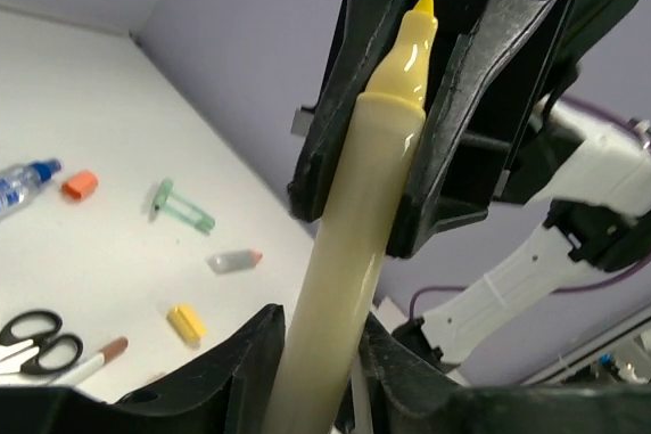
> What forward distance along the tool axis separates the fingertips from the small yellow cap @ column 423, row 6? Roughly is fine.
18 mm
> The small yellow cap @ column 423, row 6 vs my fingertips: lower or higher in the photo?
higher
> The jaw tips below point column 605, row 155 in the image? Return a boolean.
true
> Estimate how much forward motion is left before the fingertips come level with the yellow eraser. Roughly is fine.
169 mm
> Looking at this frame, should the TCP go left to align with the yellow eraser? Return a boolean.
true
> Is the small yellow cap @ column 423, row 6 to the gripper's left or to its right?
right
